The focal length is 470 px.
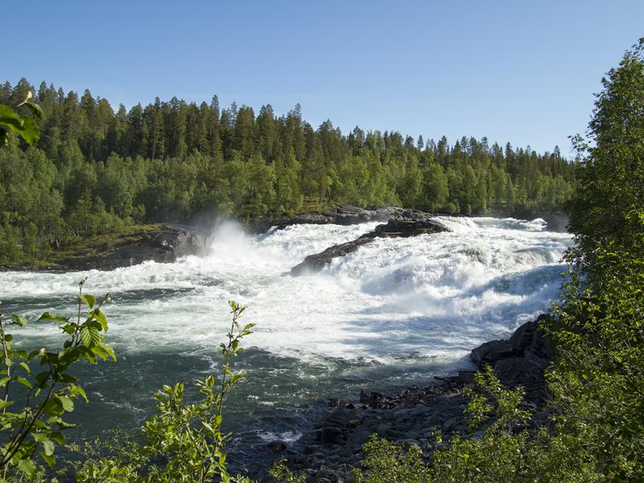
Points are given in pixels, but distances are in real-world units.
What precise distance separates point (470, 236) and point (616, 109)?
23181 mm

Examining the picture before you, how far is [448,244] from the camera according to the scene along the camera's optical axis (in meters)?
32.4

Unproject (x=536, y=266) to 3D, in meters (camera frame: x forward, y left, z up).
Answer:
(26.46, -12.07, -1.43)

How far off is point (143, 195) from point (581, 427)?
62847 mm

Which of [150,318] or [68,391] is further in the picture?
[150,318]

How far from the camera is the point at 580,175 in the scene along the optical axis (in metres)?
15.5

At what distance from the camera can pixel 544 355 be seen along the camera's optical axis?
52.3 feet

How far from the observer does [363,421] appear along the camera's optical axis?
1226 cm

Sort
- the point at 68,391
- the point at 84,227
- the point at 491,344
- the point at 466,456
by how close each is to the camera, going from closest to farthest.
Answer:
1. the point at 68,391
2. the point at 466,456
3. the point at 491,344
4. the point at 84,227

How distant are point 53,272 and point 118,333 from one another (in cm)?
1933

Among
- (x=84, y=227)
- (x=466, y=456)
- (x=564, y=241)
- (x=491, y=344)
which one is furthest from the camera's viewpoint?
(x=84, y=227)

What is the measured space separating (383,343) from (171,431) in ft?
56.8

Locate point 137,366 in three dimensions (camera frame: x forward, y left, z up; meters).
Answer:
(16.58, 6.46, -4.38)

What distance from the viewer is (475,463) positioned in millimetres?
4559

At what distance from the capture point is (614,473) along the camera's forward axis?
3704 mm

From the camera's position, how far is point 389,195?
77733 millimetres

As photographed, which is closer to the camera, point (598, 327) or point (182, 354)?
point (598, 327)

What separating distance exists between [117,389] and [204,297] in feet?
46.5

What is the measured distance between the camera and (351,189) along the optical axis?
70.2 m

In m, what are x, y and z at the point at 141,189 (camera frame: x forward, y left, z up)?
(61.24, 23.36, 6.79)

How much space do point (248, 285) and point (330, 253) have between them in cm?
700

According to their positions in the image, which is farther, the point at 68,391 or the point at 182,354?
the point at 182,354

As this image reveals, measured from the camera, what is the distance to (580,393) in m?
4.83
